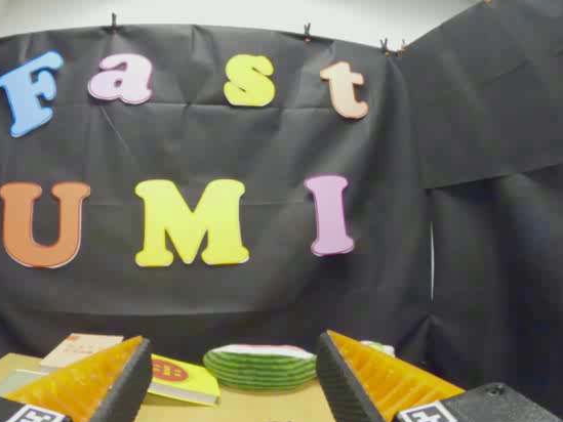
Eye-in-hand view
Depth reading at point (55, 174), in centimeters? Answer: Looking through the camera, point (55, 174) is about 94 centimeters away.
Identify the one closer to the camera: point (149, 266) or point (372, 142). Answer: Looking at point (149, 266) and point (372, 142), the camera sits closer to point (149, 266).
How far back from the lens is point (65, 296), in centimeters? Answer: Point (65, 296) has a depth from the camera of 87 centimeters.
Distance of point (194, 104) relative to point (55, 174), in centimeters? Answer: Between point (55, 174) and point (194, 104), the distance is 56 centimeters.
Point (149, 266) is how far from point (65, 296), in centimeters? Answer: The segment joining point (65, 296) and point (149, 266) has a length of 31 centimeters.
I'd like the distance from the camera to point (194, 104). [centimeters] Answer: In this image, the depth of point (194, 104) is roughly 110 centimeters.
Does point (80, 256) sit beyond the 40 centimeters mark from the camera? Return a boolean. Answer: True
